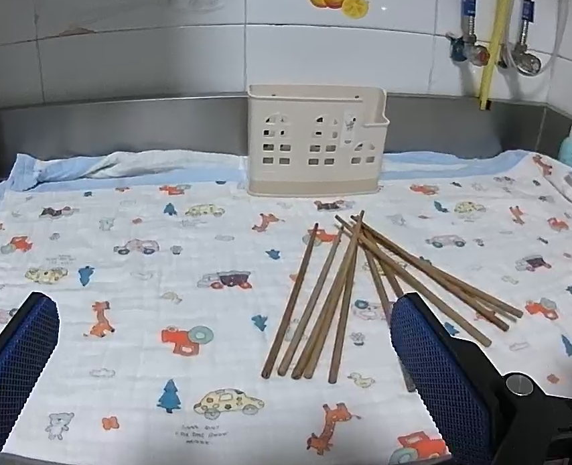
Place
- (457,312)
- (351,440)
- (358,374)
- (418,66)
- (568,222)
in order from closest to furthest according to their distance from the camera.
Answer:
(351,440) → (358,374) → (457,312) → (568,222) → (418,66)

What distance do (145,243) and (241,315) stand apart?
0.520ft

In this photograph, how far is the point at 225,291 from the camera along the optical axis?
40.7 cm

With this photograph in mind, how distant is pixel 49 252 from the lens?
1.388 feet

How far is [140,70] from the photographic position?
567 millimetres

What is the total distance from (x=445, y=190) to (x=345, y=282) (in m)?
0.29

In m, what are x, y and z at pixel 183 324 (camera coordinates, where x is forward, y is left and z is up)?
(0.364, 0.091, -0.086)

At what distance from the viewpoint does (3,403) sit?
0.07 m

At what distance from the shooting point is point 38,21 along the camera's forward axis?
483mm

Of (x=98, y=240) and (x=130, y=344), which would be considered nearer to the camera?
(x=130, y=344)

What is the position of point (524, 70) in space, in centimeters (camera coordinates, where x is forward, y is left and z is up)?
(63.6, -46.0, 28.0)

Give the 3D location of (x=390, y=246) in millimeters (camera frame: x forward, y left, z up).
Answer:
(476, -124, -19)

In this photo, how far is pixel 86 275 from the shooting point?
15.75 inches

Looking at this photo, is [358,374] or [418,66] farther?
[418,66]

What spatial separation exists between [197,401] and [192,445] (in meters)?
0.04

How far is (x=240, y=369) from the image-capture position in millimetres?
327

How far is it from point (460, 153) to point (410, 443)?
608 millimetres

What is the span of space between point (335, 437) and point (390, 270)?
0.687 ft

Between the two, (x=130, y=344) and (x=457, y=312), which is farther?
(x=457, y=312)

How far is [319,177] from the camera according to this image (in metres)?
0.57

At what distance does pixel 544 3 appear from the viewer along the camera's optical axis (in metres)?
0.62

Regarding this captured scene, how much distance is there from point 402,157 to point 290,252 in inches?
13.42

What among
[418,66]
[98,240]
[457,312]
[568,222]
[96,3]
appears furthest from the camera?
[418,66]
